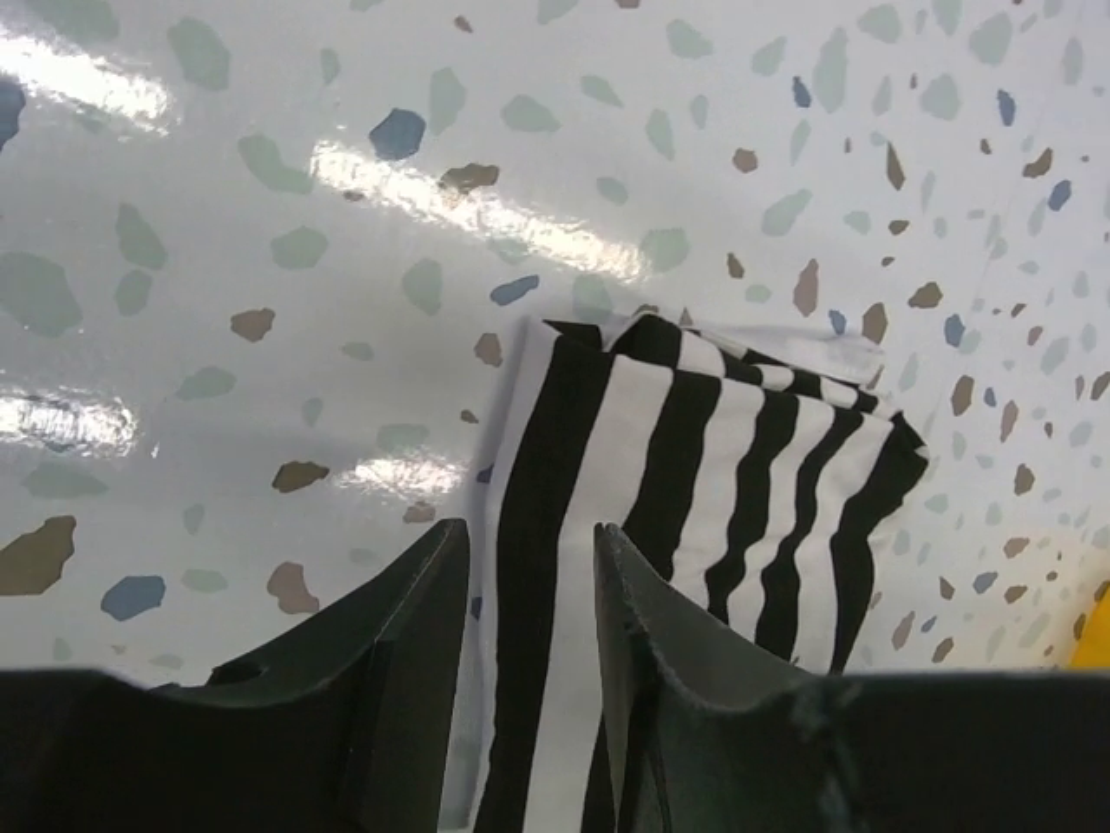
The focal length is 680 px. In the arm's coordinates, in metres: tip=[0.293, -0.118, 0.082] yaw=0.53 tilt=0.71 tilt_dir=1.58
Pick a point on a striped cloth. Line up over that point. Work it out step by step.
Striped cloth: at (753, 472)
Going straight down, the gripper lands at: (448, 451)
Error right in the picture ≈ 0.110 m
Error up in the picture ≈ -0.017 m
Picture right, in the arm's axes = (cos(yaw), sin(yaw)) = (cos(0.53), sin(0.53)) = (0.863, 0.506)
Picture up, in the arm's axes = (-sin(yaw), cos(yaw)) = (-0.506, 0.863)
Move = error right × picture right + error up × picture up = 0.110 × (0.863, 0.506) + (-0.017) × (-0.506, 0.863) = (0.104, 0.041) m
Target = tip + move = (0.293, -0.118) + (0.104, 0.041) = (0.397, -0.077) m
Distance to move = √(0.104² + 0.041²) = 0.112 m
Lined up already (within 0.02 m)? 0.112 ≥ 0.02, so no
